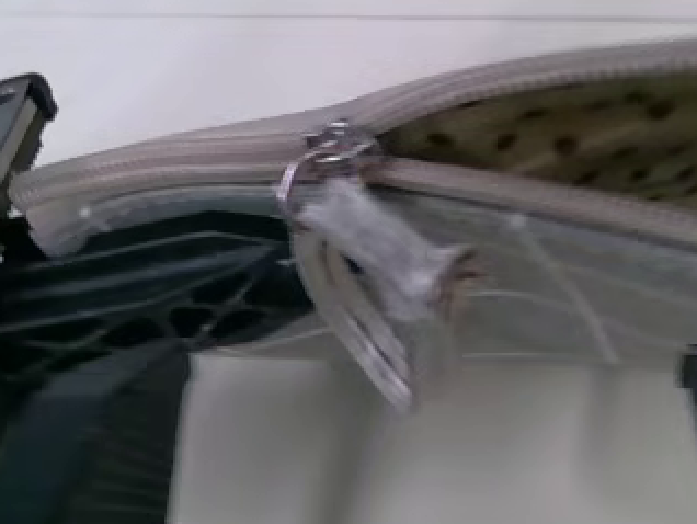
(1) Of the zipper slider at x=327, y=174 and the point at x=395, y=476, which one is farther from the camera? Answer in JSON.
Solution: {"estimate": "point at x=395, y=476"}
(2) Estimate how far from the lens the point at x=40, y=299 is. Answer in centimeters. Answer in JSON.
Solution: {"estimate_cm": 15.2}
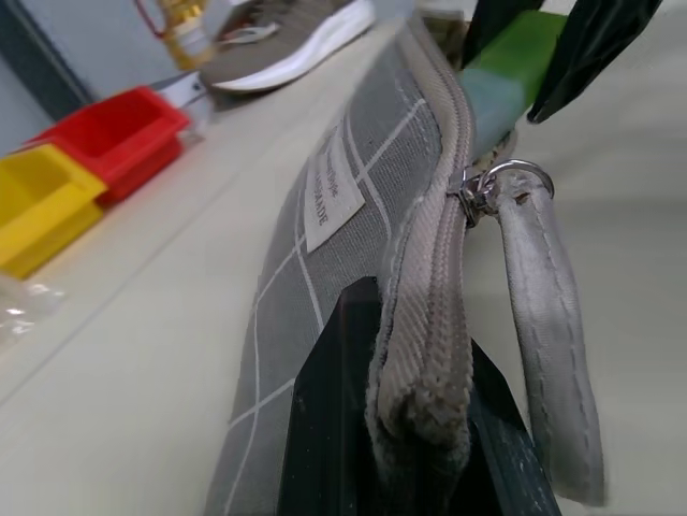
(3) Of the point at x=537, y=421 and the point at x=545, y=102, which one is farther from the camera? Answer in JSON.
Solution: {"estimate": "point at x=545, y=102"}
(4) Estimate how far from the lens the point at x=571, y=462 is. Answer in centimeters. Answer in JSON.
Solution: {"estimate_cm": 6.4}
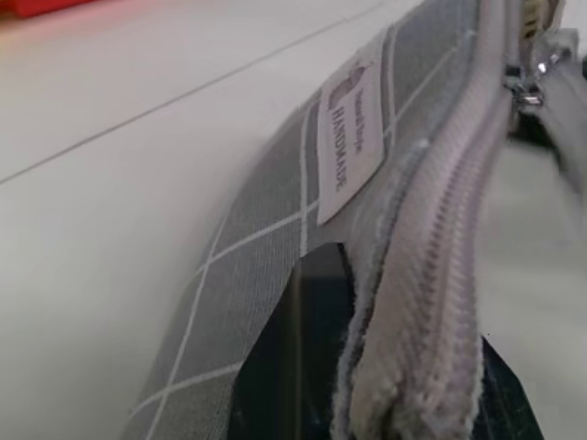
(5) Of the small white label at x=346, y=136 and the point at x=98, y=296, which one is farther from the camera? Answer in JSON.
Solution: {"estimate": "point at x=98, y=296"}
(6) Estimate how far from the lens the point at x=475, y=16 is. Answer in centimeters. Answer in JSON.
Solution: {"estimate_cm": 11.2}
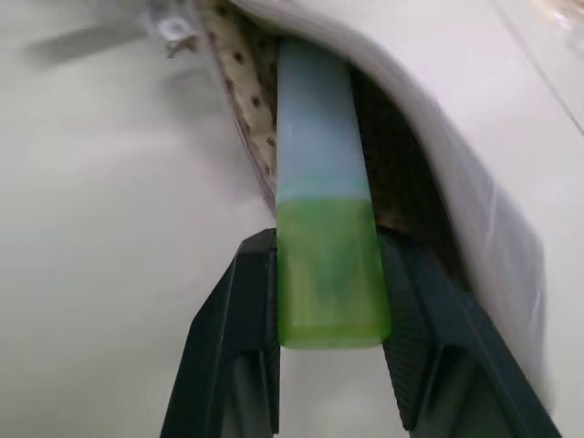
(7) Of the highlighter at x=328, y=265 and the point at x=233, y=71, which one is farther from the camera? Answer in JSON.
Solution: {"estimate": "point at x=233, y=71"}
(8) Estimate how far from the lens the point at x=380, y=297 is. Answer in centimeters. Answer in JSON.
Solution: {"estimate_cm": 7.7}
